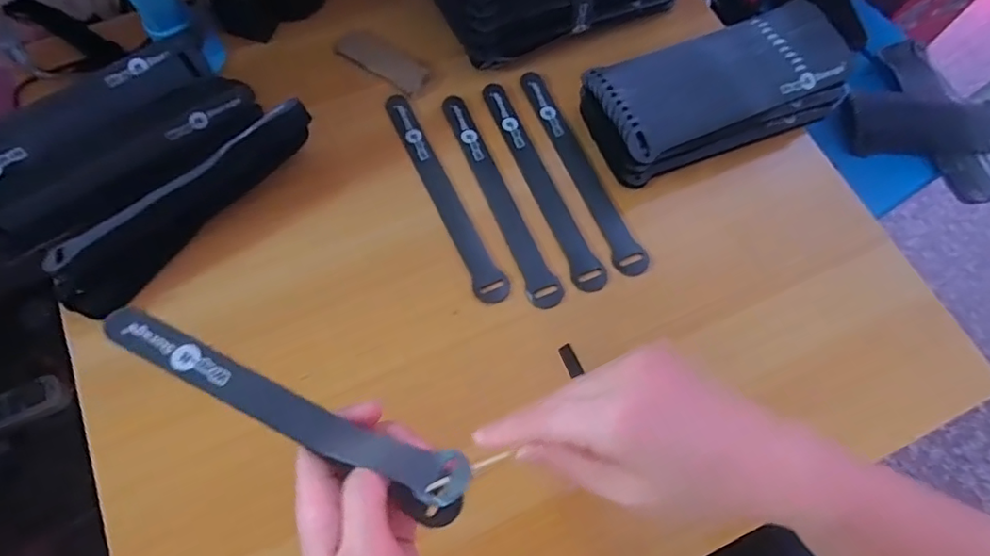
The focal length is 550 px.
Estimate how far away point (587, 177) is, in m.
0.443
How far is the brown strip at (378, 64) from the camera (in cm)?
48.6
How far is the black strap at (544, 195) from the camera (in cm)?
44.1
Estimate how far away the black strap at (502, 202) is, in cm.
43.6
